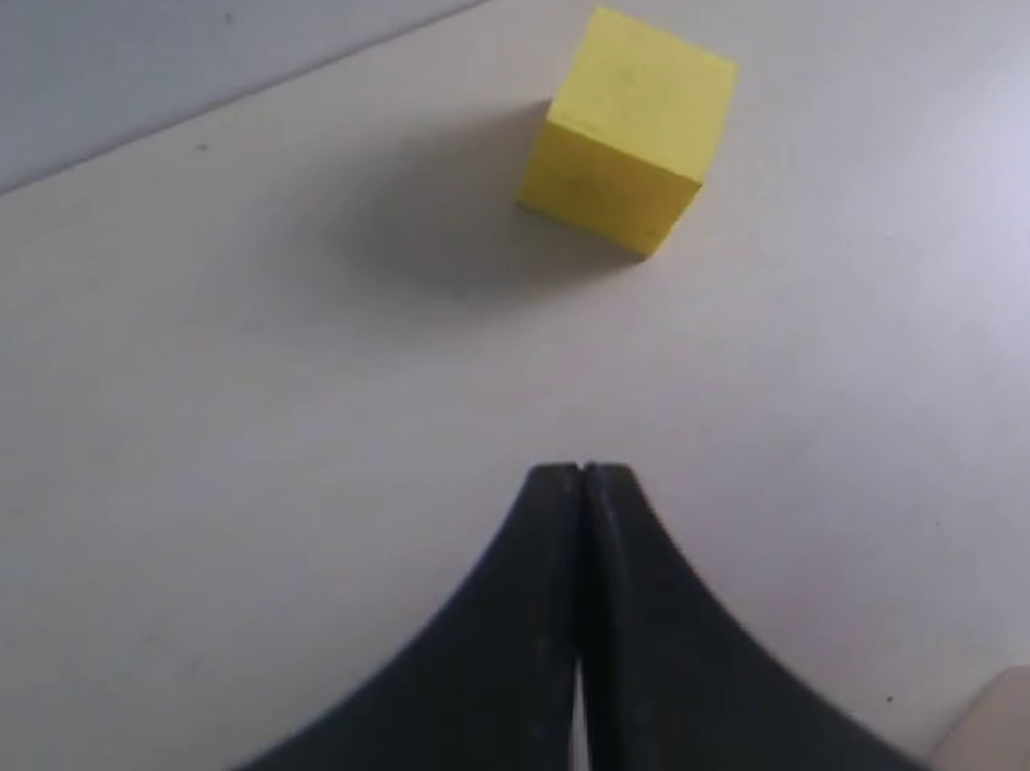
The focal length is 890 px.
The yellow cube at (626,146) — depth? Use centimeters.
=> 30.1 cm
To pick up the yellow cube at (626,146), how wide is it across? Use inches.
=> 2.2 in
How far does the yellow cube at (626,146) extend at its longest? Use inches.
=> 3.1 in
